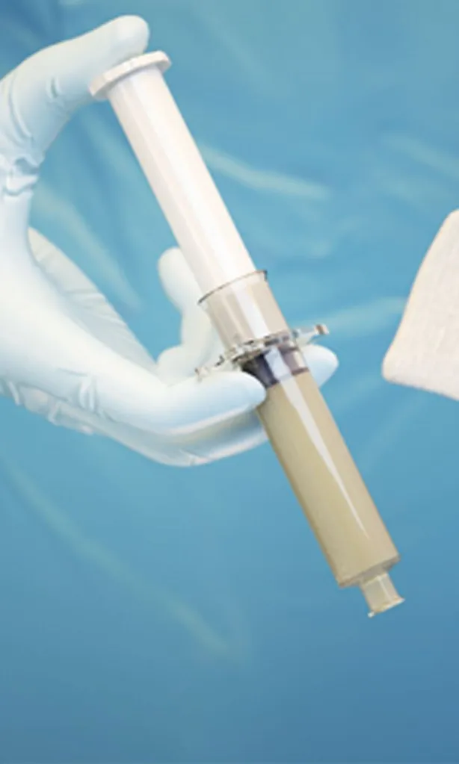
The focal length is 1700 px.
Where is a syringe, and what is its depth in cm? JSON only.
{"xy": [255, 331], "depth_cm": 51.3}
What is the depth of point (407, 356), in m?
0.57
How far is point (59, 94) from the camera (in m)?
0.54
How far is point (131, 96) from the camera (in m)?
0.52
